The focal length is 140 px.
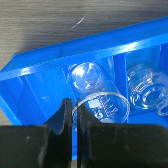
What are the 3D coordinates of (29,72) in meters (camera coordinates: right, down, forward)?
(-0.061, -0.014, 0.151)

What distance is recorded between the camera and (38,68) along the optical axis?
0.493 ft

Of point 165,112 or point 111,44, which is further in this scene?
point 165,112

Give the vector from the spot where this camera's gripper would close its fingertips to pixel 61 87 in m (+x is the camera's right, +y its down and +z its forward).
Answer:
(-0.032, -0.012, 0.117)

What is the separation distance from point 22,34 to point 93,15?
0.114m

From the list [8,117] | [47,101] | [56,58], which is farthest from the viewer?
[47,101]

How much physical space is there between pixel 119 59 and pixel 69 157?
161 millimetres

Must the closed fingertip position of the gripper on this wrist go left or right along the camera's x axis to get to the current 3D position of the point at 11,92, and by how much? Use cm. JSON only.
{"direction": "left", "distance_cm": 9.5}

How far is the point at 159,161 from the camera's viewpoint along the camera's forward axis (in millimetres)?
30

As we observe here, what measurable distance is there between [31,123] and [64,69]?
0.363 feet

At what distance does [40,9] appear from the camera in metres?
0.196

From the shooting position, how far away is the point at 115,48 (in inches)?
5.78

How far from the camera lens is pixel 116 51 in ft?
0.487

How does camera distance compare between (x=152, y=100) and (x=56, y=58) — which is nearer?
(x=56, y=58)

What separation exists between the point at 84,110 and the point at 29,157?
0.264 ft

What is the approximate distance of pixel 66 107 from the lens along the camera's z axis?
0.373 ft

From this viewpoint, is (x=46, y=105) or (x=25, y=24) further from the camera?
(x=46, y=105)

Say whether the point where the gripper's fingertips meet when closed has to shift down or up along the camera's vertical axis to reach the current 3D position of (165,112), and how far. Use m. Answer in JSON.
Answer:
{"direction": "down", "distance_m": 0.021}

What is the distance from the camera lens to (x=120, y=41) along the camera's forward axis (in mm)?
160

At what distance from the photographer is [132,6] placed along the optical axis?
0.677ft

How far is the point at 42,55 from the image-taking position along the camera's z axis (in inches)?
7.28

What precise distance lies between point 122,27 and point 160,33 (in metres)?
0.081

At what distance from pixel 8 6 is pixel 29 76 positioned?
113mm

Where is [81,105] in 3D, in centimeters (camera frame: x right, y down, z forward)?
(-0.2, 1.9, 12.0)

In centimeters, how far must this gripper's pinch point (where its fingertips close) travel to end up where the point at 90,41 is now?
8.7

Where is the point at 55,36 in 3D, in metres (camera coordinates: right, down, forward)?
(-0.045, -0.075, 0.218)

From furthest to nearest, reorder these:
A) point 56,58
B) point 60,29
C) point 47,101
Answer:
point 47,101
point 60,29
point 56,58
